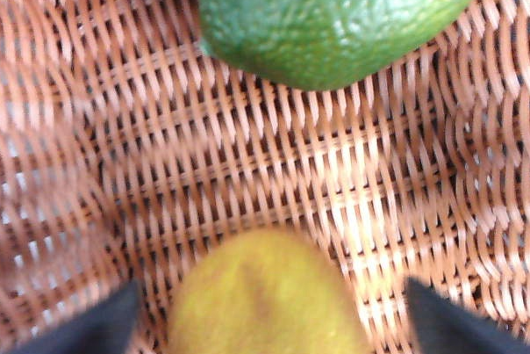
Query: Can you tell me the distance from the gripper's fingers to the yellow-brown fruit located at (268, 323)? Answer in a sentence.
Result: The distance separating the yellow-brown fruit located at (268, 323) from the fingertips is 1.8 centimeters.
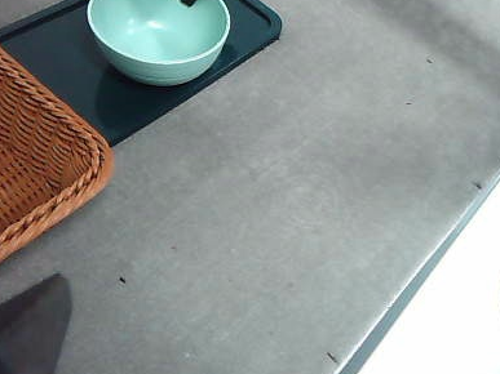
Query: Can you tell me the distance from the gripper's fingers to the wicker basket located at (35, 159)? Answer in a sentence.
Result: The distance separating the wicker basket located at (35, 159) from the fingertips is 37.5 centimeters.
